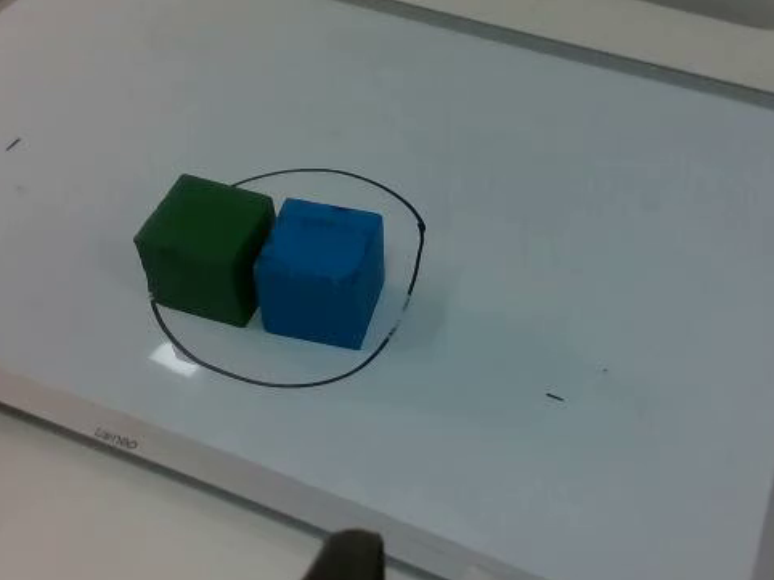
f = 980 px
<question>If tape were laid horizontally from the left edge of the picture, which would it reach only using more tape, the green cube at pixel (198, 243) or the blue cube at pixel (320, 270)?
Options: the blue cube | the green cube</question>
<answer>the blue cube</answer>
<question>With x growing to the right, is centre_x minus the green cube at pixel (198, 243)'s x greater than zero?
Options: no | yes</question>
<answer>yes</answer>
